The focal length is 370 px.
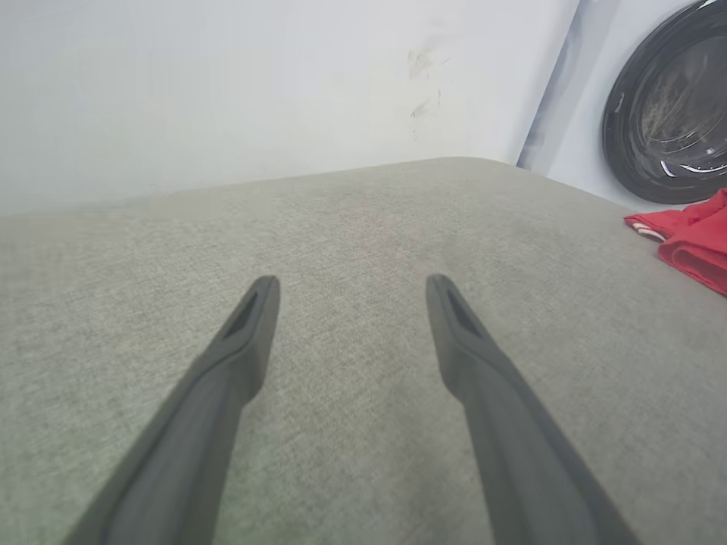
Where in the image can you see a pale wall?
(186, 90)

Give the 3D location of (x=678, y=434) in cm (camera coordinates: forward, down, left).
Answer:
(15.4, 6.9, -13.4)

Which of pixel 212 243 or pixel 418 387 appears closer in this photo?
pixel 418 387

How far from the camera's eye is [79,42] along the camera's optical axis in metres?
0.35

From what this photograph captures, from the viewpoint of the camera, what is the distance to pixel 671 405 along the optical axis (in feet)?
0.55

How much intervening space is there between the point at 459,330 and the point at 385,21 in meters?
0.59

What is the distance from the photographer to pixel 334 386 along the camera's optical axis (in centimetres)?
14.8

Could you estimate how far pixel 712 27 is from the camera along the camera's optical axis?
0.58 m

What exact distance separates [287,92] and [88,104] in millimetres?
241

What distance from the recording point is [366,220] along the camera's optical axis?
290 millimetres

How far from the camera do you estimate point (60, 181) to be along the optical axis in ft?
1.29

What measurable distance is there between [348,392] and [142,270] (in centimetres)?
12.8

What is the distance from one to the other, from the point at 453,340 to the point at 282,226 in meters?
0.20

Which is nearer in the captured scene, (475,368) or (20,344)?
(475,368)

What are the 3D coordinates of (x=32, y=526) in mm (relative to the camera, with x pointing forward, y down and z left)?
(94, 66, 86)

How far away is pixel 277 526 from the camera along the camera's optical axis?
0.10 m

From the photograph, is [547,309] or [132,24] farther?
[132,24]

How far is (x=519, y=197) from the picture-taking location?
406 mm

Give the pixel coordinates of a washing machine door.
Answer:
[709, 98]
